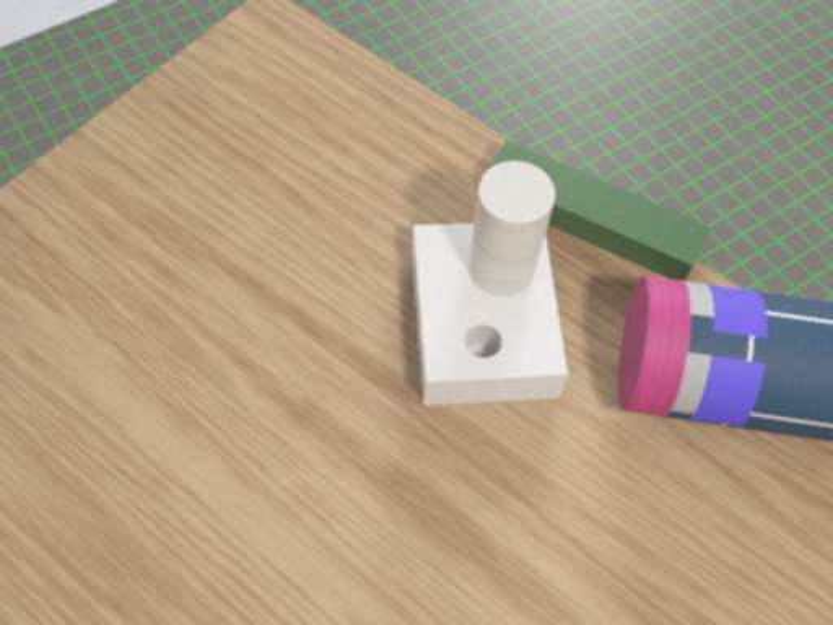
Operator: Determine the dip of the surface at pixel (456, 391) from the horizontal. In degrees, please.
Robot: 90
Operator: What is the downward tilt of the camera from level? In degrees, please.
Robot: 61
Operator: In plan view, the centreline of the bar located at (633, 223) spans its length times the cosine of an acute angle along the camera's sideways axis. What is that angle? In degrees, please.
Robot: 28
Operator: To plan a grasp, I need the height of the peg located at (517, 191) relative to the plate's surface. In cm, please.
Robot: 5.1
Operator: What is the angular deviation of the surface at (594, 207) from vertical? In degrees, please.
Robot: 90
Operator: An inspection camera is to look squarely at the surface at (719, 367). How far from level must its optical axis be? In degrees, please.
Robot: 52
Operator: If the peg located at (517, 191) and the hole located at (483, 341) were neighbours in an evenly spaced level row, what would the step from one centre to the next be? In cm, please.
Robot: 3.5
